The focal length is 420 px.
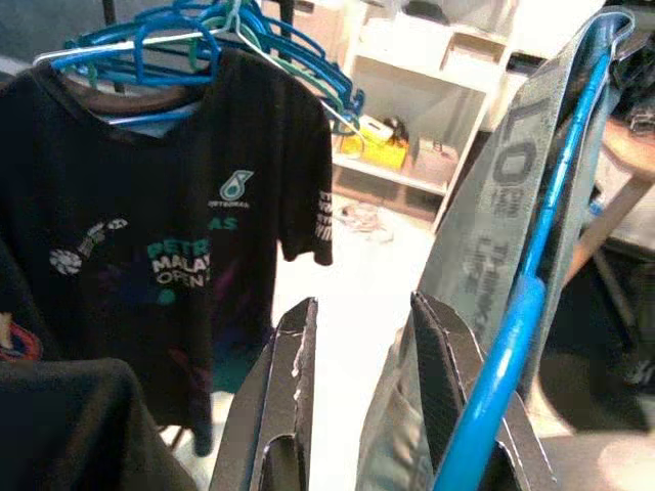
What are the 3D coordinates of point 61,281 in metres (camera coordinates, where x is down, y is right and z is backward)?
(0.039, -0.284, -0.436)

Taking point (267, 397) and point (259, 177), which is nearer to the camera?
point (267, 397)

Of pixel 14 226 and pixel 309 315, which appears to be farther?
pixel 14 226

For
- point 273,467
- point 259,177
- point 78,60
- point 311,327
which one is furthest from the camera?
point 259,177

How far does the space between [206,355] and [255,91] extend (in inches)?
14.14

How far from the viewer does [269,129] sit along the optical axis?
0.44m

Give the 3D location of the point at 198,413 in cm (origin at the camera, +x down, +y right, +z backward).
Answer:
(25.6, -20.0, -62.6)

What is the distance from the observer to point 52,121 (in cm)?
34.0

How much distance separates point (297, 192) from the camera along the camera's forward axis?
0.54 m

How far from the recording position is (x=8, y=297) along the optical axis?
1.371 feet

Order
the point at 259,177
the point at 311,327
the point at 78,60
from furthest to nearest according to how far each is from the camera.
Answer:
the point at 259,177
the point at 78,60
the point at 311,327

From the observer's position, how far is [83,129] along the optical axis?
0.35 m

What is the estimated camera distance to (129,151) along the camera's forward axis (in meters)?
0.38

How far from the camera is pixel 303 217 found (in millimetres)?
559

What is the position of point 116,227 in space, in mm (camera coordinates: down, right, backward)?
(-19, -224, -431)

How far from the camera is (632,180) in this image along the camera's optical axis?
90.9 cm

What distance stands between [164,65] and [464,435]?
414 millimetres

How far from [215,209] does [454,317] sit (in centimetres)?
43.5

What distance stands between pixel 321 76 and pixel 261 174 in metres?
0.13

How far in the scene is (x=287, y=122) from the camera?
0.46 m

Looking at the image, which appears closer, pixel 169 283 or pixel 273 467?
pixel 273 467

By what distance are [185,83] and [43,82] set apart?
0.11 metres

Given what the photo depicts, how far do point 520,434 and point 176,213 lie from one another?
1.416 feet
